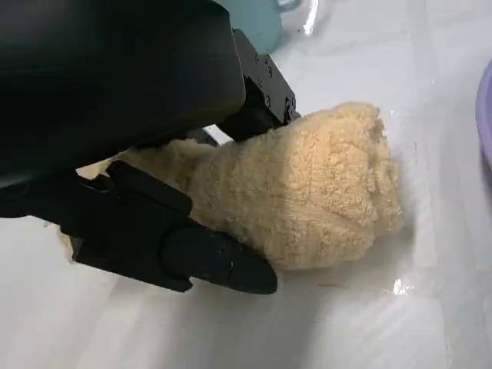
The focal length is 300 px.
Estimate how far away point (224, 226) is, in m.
0.122
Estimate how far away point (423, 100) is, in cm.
17.0
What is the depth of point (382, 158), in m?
0.113
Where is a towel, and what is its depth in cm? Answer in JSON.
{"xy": [323, 191], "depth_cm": 10.6}
